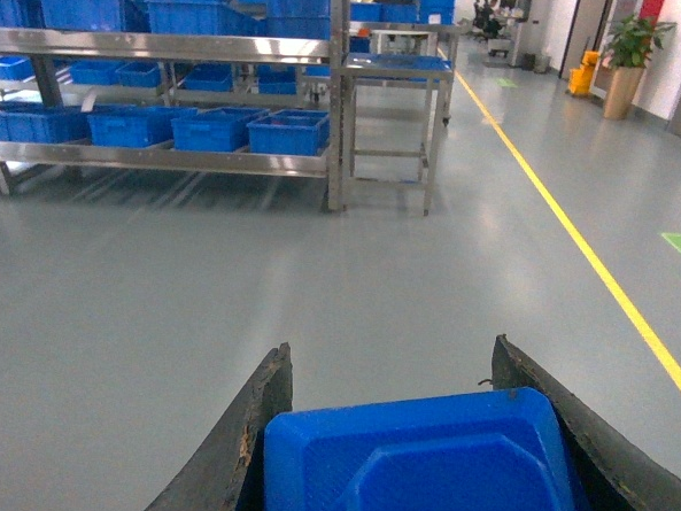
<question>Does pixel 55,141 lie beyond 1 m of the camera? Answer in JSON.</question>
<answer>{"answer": true}</answer>
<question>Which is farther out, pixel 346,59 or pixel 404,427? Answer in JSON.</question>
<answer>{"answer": "pixel 346,59"}</answer>
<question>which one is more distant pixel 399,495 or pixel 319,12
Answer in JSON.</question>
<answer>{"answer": "pixel 319,12"}</answer>
